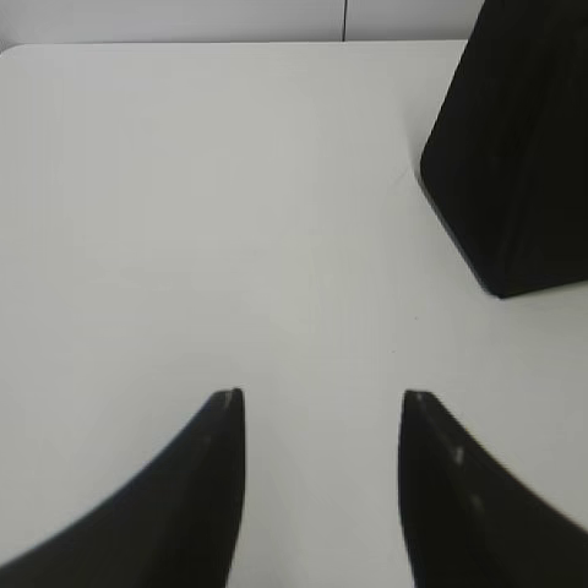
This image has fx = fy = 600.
| vertical TCP jog to the bag at column 554, row 147 in wrist frame | Up 1.4 cm. |
| end effector approach distance the bag at column 554, row 147 | 28.0 cm. |
| the bag at column 554, row 147 L/R of the gripper | Right. |
